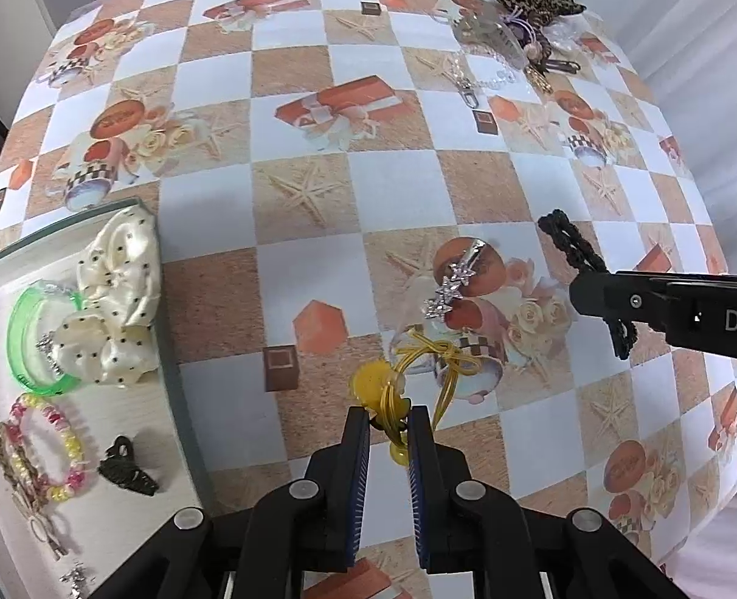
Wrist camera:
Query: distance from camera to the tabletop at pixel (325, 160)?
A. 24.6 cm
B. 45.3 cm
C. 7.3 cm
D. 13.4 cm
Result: A
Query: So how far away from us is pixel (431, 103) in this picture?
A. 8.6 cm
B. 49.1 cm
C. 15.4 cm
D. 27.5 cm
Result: D
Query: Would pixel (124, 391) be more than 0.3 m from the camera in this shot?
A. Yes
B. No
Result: B
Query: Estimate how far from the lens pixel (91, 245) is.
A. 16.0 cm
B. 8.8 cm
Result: A
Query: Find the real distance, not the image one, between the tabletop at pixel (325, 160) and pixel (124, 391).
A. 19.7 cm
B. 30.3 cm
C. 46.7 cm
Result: A
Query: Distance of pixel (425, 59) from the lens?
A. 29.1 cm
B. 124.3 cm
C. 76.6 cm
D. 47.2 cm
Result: A
